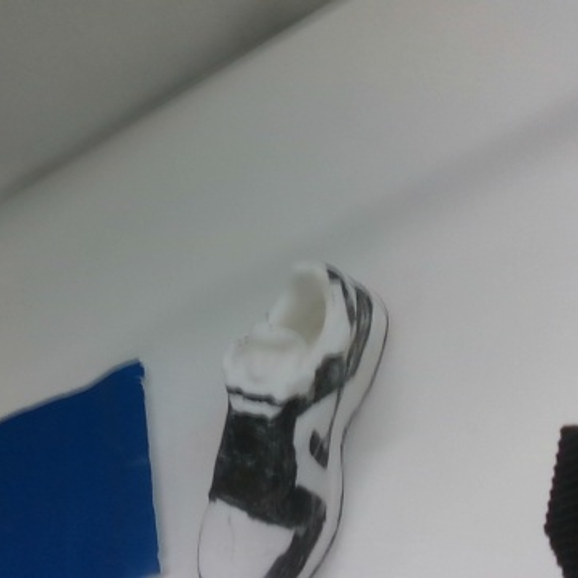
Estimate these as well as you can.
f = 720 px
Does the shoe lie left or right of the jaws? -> right
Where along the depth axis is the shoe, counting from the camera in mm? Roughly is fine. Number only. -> 303
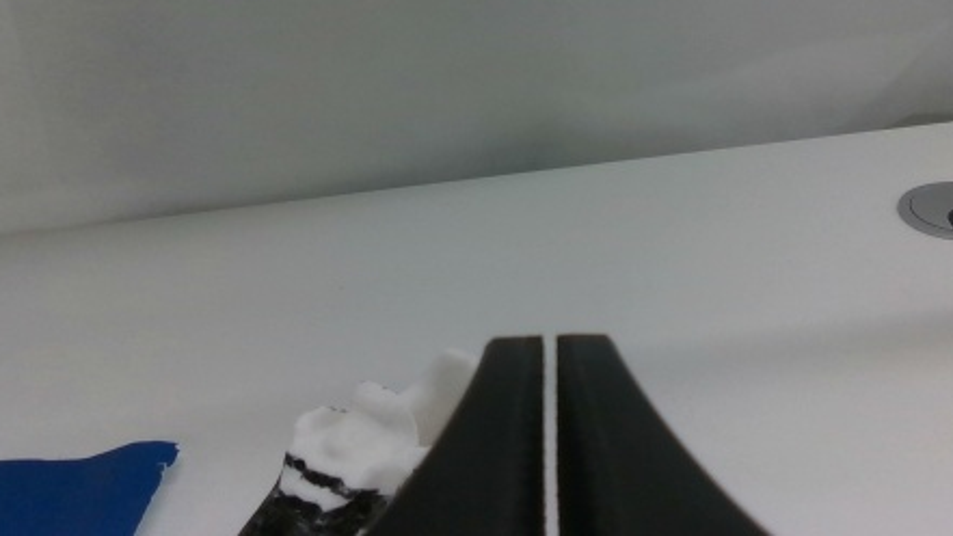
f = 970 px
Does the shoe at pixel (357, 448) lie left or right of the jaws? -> left
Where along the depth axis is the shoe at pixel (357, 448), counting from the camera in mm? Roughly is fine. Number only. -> 288
